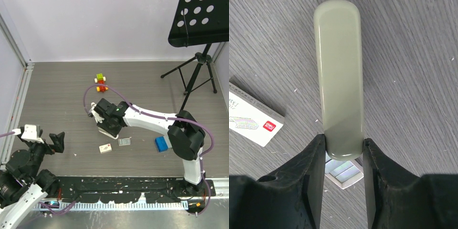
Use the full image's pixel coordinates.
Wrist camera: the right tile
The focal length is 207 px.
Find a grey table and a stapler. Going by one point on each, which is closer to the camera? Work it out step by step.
Grey table: pixel (455, 71), depth ~ 18.3 cm
Stapler: pixel (339, 76), depth ~ 12.6 cm
Comparison: 12.6 < 18.3
Answer: stapler
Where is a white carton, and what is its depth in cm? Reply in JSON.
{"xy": [243, 113], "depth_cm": 16.4}
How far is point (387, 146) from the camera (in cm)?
21.8
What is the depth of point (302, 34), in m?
0.15
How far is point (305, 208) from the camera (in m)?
0.06
